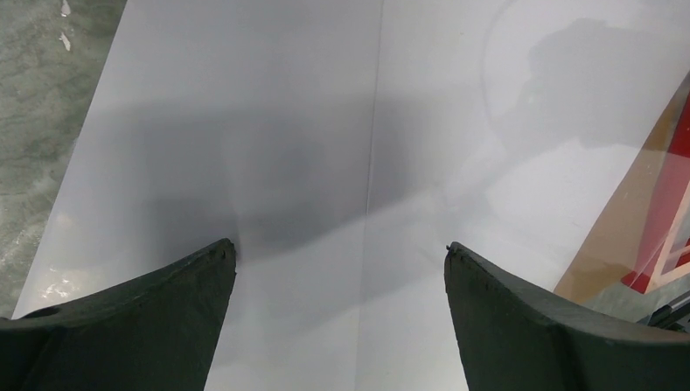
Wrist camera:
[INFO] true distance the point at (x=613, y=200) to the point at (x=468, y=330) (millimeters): 232
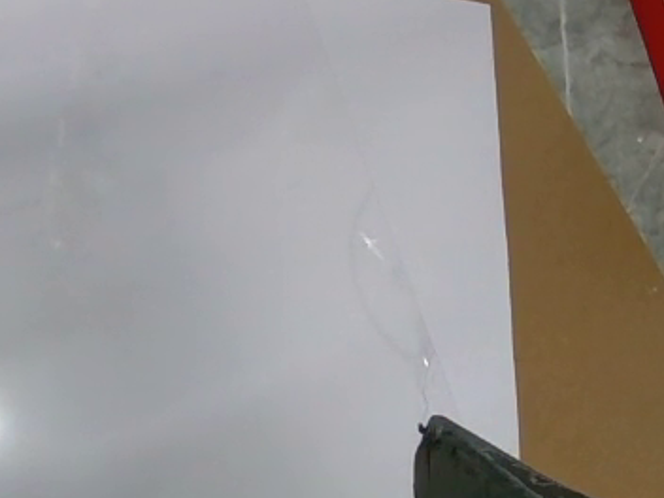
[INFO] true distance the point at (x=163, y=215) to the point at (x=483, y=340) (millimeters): 171
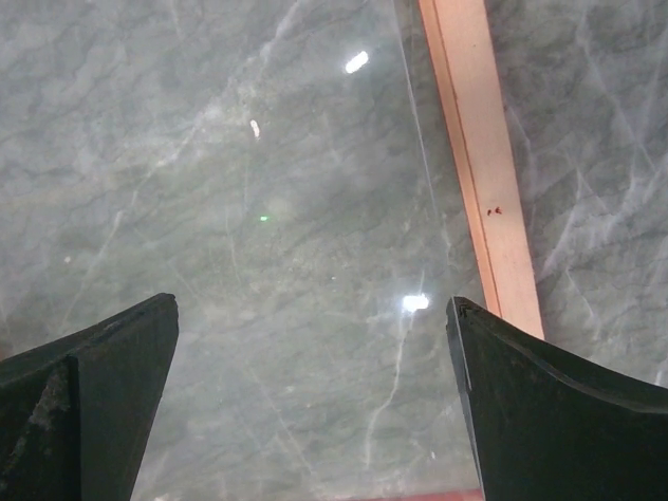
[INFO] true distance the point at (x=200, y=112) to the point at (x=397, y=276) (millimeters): 117
